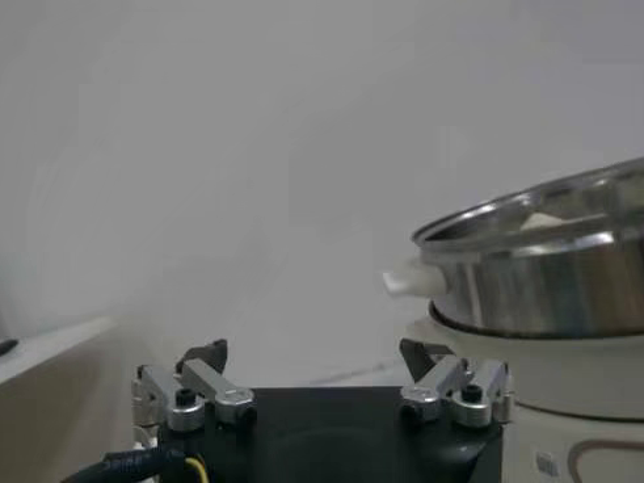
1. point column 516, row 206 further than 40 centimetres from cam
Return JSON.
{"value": true}
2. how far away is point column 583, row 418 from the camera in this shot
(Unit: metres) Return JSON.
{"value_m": 0.288}
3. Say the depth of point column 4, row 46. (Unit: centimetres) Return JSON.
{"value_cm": 68.5}
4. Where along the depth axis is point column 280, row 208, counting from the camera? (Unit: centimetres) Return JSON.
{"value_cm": 68.3}
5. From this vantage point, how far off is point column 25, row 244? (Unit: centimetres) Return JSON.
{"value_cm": 70.4}
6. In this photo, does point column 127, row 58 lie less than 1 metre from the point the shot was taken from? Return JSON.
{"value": true}
